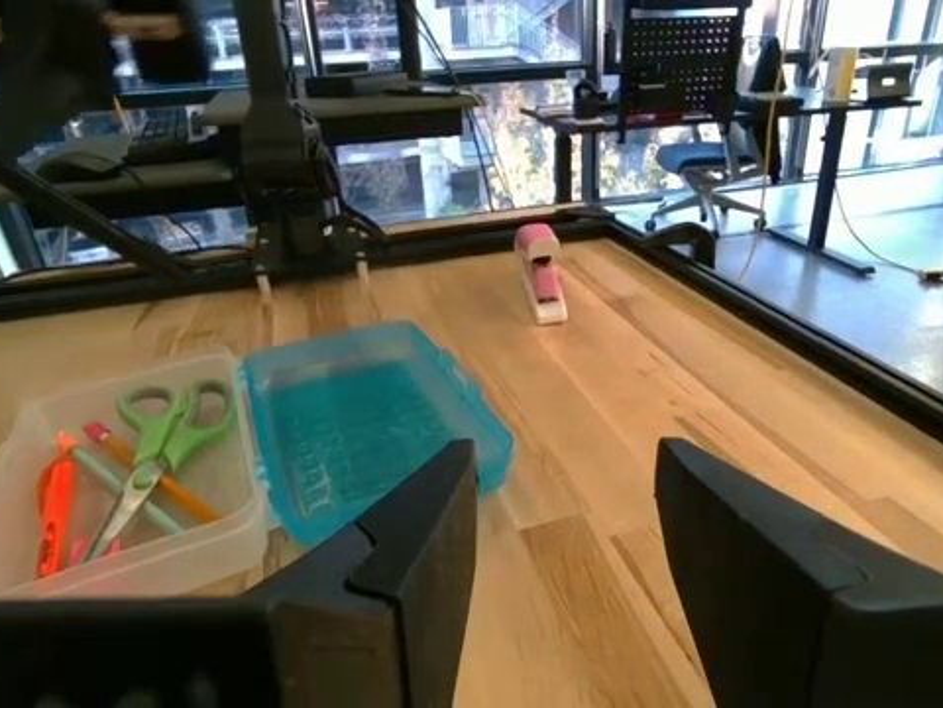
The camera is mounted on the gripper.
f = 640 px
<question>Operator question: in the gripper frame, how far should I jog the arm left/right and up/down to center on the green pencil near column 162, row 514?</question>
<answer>20.6 centimetres left, then 15.1 centimetres down</answer>
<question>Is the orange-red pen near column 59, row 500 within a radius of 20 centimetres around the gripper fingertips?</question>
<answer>no</answer>
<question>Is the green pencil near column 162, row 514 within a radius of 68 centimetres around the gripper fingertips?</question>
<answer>yes</answer>
